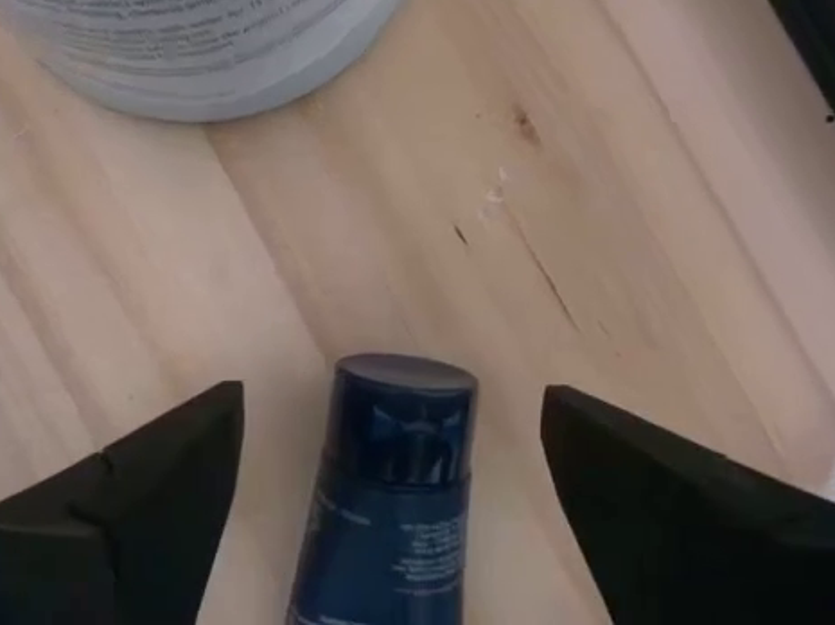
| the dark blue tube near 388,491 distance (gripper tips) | 1.6 cm |
